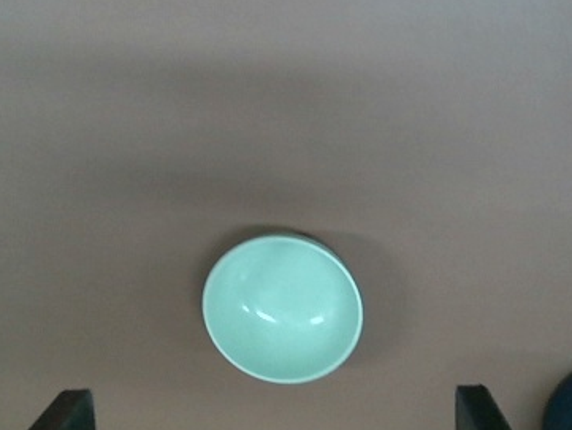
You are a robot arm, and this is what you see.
- closer to camera (the point at (x=495, y=49) vs the point at (x=118, y=273)): The point at (x=495, y=49).
- the point at (x=523, y=261) z distance from camera: 53 centimetres.
- dist the point at (x=86, y=168) to the point at (x=523, y=261): 40 centimetres.
- the point at (x=78, y=248) z-depth: 59 centimetres.
- camera-to-point at (x=545, y=405) distance: 57 centimetres.
